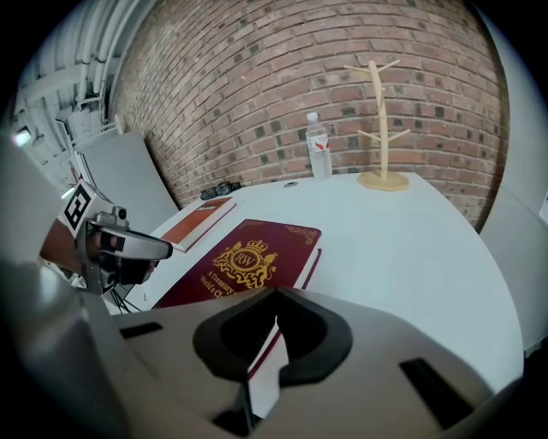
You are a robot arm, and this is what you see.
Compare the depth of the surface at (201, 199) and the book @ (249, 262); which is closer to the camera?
The book @ (249, 262).

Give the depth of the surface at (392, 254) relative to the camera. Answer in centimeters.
Approximately 15 centimeters.

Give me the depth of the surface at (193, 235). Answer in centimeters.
Approximately 32 centimeters.

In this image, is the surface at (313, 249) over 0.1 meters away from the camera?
Yes.

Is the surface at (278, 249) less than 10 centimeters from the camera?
No.

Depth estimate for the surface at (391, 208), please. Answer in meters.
Approximately 0.22 meters.

